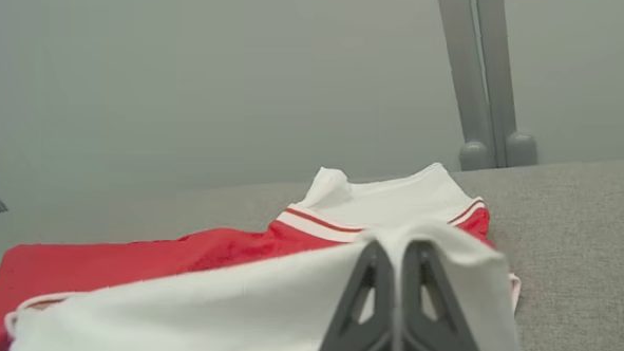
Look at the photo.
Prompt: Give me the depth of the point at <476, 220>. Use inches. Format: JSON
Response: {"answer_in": 11.7}

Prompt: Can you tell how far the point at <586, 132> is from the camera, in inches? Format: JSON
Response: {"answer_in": 24.3}

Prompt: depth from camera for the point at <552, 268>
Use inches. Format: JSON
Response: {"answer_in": 10.5}

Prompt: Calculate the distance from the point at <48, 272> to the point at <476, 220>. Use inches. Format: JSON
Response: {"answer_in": 13.2}

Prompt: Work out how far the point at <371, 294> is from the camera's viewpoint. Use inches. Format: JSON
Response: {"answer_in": 3.5}

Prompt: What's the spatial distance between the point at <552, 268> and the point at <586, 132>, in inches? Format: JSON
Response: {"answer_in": 16.6}

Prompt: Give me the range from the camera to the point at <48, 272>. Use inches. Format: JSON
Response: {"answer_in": 17.0}

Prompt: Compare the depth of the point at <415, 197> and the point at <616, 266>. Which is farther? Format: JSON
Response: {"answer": "point at <415, 197>"}

